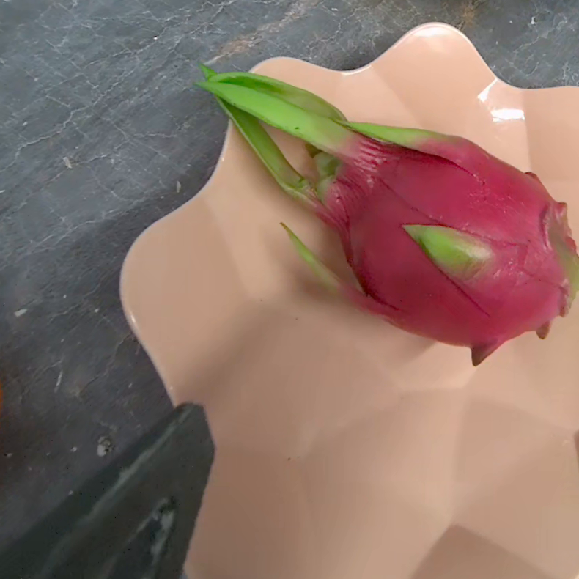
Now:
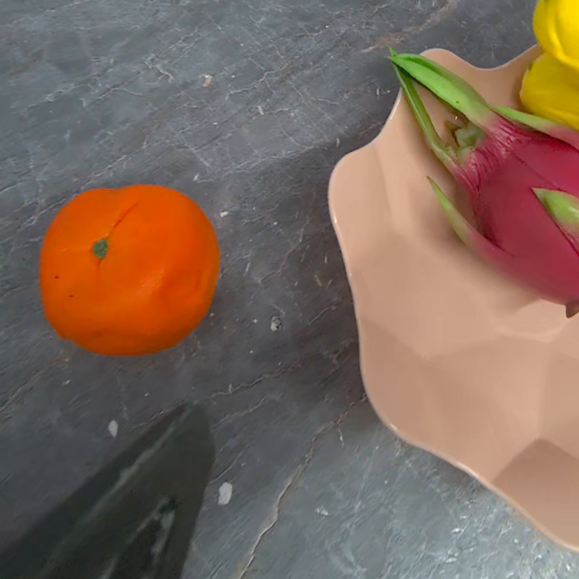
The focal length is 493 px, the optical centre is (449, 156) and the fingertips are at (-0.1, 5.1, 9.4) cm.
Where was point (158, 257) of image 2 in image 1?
out of view
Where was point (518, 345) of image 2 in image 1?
[423, 402]
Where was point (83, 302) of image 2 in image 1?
out of view
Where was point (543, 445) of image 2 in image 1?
[456, 535]
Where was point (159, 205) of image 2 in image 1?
out of view
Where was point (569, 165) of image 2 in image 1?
[449, 186]
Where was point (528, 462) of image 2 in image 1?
[438, 562]
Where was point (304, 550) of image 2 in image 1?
out of view
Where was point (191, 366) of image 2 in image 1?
out of view
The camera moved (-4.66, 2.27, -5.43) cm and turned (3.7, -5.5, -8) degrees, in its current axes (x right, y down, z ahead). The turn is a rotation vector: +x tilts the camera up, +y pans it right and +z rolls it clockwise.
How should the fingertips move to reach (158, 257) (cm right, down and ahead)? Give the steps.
In image 1: out of view, so can't triangulate
Depth by eye ≈ 20.9 cm
Right of the camera ≈ -12.4 cm
Down from the camera ≈ 4.0 cm
Offset = (right, down, depth) - fingertips = (-12.4, 4.0, 20.9) - (-0.1, 5.1, 9.4) = (-12.3, -1.1, 11.5) cm
Is that point where the fingertips would close? no
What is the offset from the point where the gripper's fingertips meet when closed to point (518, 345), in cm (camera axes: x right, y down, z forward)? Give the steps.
In image 1: (423, 402)
Lens distortion: small
Corrected for the turn = (423, 402) rotated by (-3.7, 5.5, 8) degrees = (433, 439)
Parallax in y = 439 - 345 = 94 px
Pixels from centre = 439 - 156 = 283 px
Depth = (focal length · move down - pixels from centre · move ahead) / parallax = (493 · 2.27 - 283 · (-5.43)) / 94 = (1119.11 - (-1536.69)) / 94 = 2655.8 / 94 = 28.3 cm
Right of the camera ≈ 4.0 cm
Down from the camera ≈ 10.2 cm
Offset = (right, down, depth) - fingertips = (4.0, 10.2, 28.3) - (-0.1, 5.1, 9.4) = (4.1, 5.1, 18.9) cm
Is that point where the fingertips would close? no
